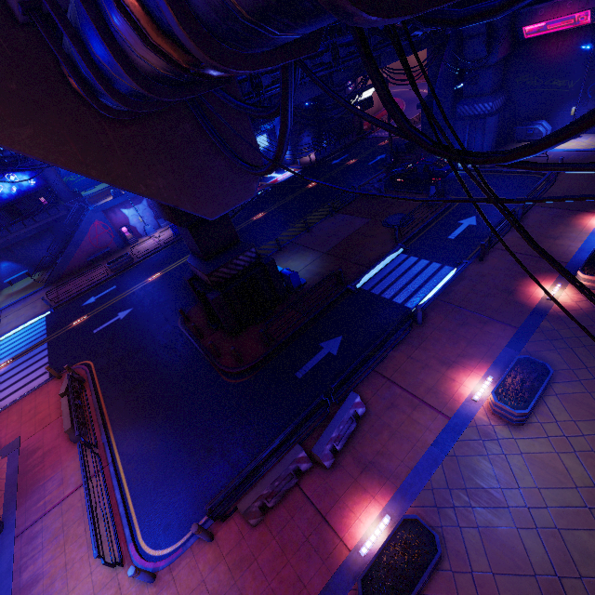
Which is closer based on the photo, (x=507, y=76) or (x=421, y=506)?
(x=421, y=506)

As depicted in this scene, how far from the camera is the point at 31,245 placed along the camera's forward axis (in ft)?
108

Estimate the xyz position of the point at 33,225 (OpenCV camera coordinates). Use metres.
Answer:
(-28.85, -7.89, 32.56)

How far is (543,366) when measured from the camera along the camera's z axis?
9.68 meters

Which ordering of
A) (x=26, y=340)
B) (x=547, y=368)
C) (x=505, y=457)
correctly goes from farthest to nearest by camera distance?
(x=26, y=340)
(x=547, y=368)
(x=505, y=457)

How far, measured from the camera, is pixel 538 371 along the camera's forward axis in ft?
31.4

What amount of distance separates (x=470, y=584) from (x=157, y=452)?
438 inches

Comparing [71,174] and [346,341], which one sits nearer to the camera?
[346,341]

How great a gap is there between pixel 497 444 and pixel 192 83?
38.3ft

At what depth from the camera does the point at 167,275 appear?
2477 centimetres

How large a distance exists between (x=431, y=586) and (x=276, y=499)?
448 cm

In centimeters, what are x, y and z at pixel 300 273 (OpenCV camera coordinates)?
(21, -152, 1912)

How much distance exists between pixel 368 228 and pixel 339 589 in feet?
62.0

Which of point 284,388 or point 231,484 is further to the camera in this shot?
point 284,388

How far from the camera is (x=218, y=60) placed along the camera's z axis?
2.60 meters

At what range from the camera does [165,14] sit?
7.71 ft

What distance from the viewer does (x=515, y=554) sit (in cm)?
716

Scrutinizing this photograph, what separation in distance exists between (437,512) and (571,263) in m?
12.7

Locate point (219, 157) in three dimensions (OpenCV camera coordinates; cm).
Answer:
(-228, -410, 873)

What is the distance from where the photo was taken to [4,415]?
16391 millimetres

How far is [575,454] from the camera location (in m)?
8.30

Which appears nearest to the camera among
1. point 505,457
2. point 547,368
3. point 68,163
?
point 68,163

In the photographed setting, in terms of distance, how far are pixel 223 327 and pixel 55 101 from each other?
39.8ft
